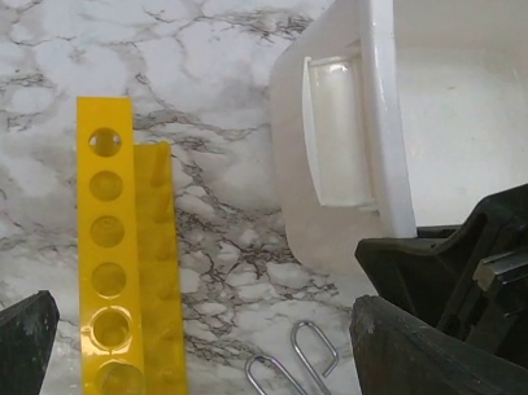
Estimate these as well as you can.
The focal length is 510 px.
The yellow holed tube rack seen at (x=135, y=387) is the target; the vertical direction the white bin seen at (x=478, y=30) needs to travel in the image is down.
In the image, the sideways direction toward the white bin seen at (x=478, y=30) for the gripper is right.
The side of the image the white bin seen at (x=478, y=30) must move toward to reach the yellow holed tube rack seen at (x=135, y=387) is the left.
